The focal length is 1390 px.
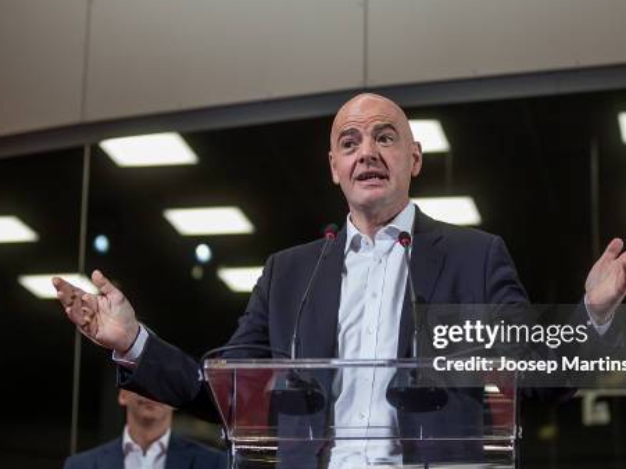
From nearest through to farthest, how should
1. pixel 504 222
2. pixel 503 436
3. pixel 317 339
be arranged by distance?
1. pixel 503 436
2. pixel 317 339
3. pixel 504 222

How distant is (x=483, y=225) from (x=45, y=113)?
1932 mm

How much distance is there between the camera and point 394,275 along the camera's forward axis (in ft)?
10.3

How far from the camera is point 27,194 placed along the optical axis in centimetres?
598

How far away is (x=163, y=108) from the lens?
5915 mm

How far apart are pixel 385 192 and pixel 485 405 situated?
0.86 m

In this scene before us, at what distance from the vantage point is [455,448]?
250 centimetres

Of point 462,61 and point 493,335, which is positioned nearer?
point 493,335

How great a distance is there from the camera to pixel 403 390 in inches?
101

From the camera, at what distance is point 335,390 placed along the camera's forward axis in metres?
2.58

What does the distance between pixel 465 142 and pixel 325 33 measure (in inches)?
29.6

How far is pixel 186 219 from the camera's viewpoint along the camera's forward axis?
5715mm

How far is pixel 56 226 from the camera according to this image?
19.3 feet

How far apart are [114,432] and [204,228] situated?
896mm

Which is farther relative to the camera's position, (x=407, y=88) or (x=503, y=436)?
(x=407, y=88)

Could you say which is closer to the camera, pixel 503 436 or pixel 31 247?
pixel 503 436

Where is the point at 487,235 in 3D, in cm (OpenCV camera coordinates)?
(41, 0, 325)

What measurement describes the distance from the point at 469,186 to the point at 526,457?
3.60 ft

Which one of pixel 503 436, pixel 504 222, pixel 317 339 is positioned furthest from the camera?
pixel 504 222

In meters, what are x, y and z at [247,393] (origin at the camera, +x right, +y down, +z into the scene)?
(-0.12, 0.30, 2.63)

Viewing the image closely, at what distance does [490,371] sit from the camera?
258 centimetres

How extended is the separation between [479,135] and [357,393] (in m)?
3.24

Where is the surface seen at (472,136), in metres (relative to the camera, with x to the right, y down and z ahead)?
(0.65, -0.40, 5.68)
